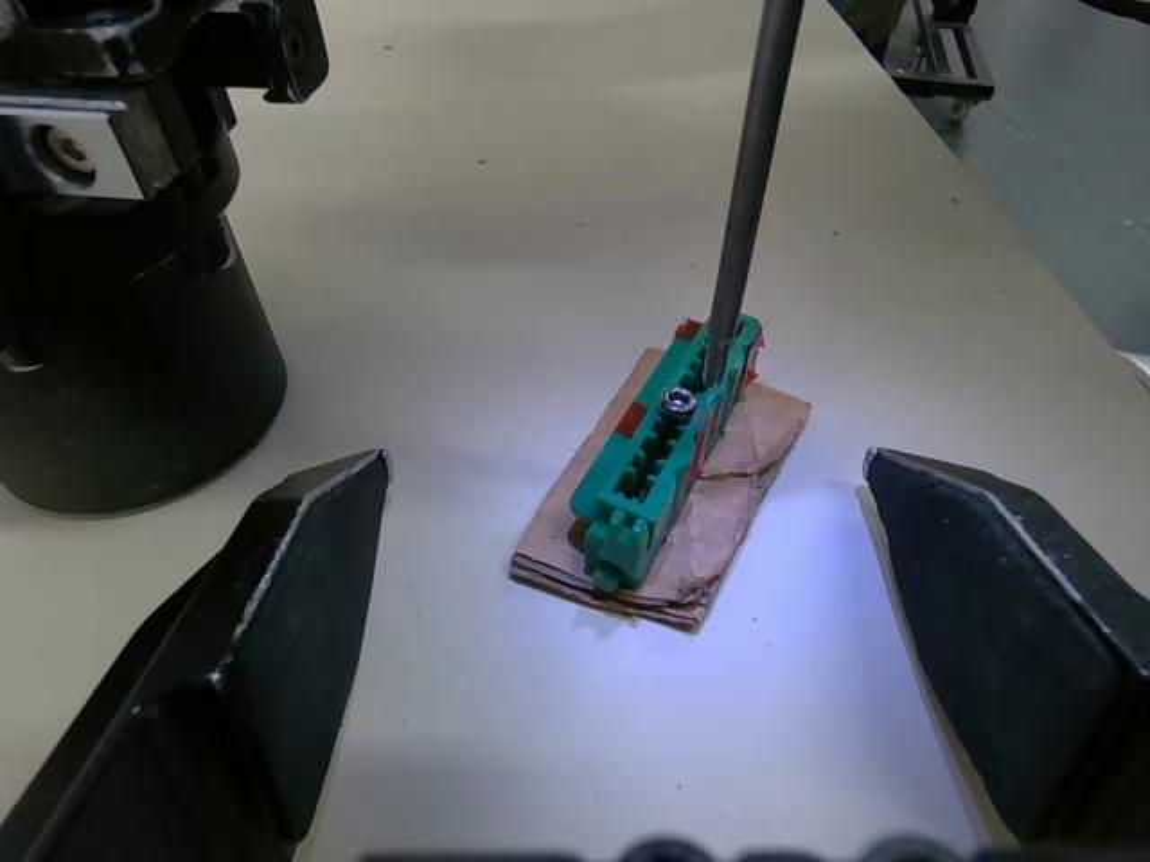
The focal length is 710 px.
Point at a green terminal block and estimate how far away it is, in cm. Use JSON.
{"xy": [629, 498], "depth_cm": 9.3}
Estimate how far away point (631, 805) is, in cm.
7.6
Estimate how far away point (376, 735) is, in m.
0.082
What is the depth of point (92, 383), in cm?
9.0
